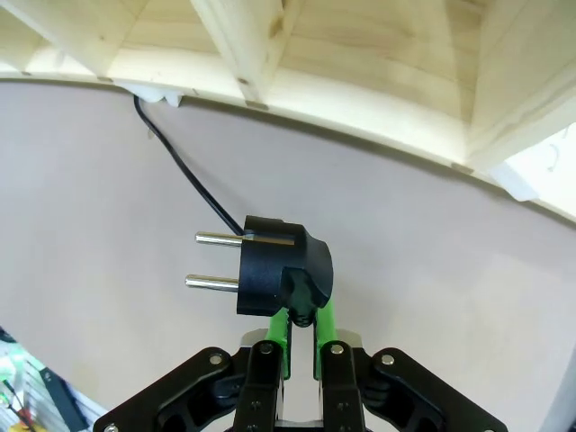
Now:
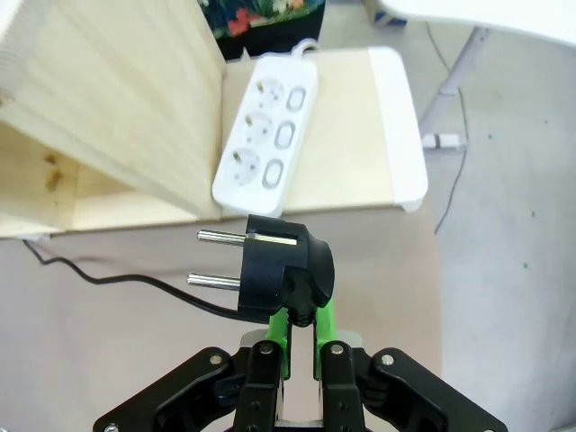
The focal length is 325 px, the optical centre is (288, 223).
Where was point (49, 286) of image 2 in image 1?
[154, 168]
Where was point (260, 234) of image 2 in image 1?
moved
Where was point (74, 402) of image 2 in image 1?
[130, 330]
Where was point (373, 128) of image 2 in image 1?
out of view
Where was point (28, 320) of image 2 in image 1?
[96, 202]
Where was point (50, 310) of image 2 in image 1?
[143, 199]
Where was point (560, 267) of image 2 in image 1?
out of view
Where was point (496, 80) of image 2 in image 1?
out of view
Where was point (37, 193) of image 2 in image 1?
[260, 28]
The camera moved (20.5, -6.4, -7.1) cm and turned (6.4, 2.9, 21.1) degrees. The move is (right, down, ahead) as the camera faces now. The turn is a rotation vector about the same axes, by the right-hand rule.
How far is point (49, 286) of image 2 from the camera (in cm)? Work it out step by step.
In image 1: (154, 168)
Lens distortion: too large to triangulate
Depth by eye: about 41.4 cm
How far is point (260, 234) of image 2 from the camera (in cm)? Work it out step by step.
In image 1: it moved, so can't triangulate
Depth by eye: about 11.3 cm
